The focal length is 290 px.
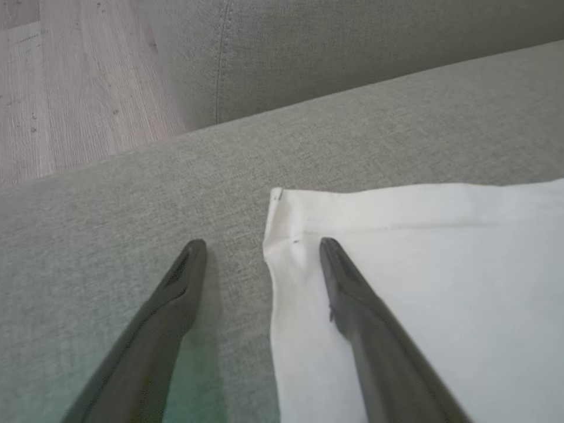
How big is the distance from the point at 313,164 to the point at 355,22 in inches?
8.07

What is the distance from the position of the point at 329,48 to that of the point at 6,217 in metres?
0.266

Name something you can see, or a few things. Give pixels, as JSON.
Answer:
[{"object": "white sleeve", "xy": [472, 281]}]

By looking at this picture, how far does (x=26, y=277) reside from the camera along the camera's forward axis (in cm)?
9.4

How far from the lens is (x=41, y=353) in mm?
84

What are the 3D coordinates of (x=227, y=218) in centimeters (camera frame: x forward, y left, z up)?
(11.0, 2.1, -0.3)

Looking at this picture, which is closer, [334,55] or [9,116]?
[334,55]

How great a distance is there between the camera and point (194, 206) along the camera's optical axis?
4.40 inches

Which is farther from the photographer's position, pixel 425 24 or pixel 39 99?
pixel 39 99

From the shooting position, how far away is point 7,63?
0.572 metres

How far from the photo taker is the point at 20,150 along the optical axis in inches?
19.68

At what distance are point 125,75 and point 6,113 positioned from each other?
24.7 cm

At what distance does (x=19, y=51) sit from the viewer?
58.8cm

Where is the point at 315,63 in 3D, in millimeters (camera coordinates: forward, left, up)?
(269, -30, 136)

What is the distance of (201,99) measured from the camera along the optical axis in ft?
0.972

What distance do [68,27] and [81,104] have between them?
0.241 m

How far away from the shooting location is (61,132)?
525 millimetres

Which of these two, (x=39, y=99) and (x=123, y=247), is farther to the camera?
(x=39, y=99)
